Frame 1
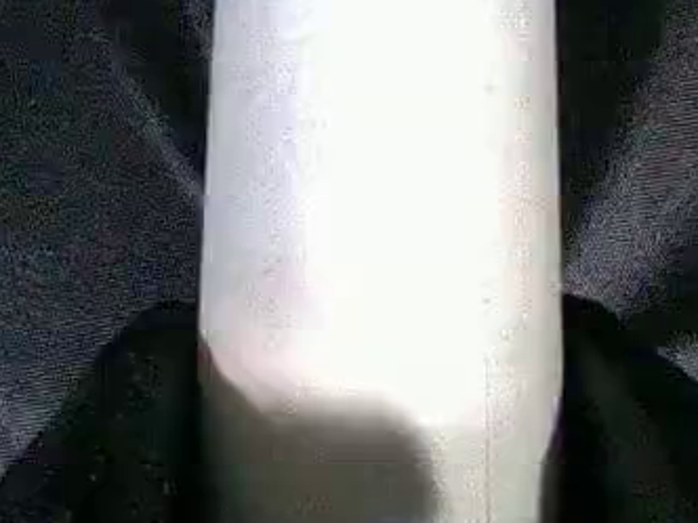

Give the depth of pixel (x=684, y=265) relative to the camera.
13.7 cm

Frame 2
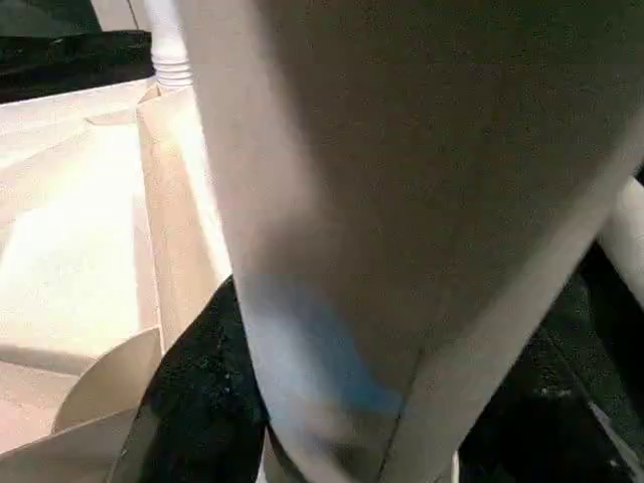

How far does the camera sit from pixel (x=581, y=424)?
6.1 cm

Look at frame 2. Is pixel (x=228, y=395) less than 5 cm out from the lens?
no

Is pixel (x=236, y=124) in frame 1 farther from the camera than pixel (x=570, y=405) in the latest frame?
yes

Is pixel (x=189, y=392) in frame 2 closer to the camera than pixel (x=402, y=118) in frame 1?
yes

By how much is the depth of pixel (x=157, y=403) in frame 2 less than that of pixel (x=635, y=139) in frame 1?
7.5 cm

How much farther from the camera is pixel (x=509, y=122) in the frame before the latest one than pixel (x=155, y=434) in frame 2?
3.1 cm

